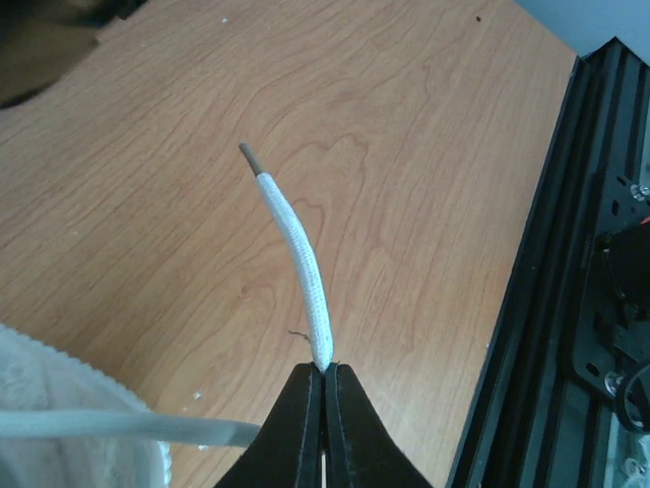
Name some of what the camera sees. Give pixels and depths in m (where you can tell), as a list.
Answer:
- black rail (569,306): 0.272 m
- white lace (300,255)

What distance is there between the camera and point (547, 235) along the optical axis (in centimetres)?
30.4

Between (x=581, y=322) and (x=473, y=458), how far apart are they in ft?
0.397

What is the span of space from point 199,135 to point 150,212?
0.054 m

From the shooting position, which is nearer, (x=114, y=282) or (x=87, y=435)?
(x=87, y=435)

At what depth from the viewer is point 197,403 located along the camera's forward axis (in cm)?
17.5

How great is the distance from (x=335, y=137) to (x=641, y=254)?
0.221 meters

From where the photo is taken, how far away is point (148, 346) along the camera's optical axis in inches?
6.91

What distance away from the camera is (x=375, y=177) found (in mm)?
256

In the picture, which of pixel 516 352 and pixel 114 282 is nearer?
pixel 114 282

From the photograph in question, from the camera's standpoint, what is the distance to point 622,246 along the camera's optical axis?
28.2cm

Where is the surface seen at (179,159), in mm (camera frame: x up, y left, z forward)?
(46, 76, 212)

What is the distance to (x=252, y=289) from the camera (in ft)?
0.661

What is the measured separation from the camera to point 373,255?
0.235 metres

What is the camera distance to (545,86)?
371 millimetres

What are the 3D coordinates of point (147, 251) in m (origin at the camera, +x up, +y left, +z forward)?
(-0.003, 0.083, 0.189)

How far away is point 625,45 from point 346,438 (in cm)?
58.8
